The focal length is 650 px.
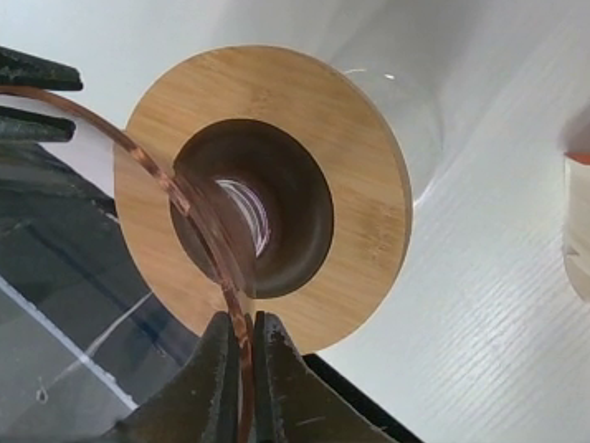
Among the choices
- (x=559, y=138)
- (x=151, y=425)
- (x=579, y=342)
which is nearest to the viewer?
(x=151, y=425)

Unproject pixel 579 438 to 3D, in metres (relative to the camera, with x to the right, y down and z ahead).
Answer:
(0.161, 0.124, 0.371)

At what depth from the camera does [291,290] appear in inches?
9.69

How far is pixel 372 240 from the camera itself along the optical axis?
0.751 ft

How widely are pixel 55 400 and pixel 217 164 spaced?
0.325 feet

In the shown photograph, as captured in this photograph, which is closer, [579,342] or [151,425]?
[151,425]

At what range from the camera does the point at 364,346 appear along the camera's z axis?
1.332ft

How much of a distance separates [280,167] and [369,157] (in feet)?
0.103

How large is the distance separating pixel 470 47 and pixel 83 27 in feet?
0.804

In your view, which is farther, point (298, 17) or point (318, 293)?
point (298, 17)

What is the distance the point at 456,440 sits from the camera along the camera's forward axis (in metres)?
0.400

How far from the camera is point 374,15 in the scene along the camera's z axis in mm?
351

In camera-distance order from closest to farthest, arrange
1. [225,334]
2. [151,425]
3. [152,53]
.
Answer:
[151,425] < [225,334] < [152,53]

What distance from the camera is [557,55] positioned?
0.324 metres

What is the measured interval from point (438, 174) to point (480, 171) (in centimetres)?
2.2

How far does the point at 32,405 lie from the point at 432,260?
0.824 feet

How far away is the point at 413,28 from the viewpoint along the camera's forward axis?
34.5 centimetres

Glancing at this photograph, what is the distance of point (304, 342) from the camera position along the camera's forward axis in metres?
0.251

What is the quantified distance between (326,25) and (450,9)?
6.6 cm

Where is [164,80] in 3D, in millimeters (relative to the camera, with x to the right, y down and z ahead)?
(-49, -53, 242)

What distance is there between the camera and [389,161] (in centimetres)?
22.0

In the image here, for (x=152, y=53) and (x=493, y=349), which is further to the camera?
(x=152, y=53)

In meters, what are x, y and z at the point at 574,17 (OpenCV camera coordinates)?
(0.132, -0.096, 0.317)
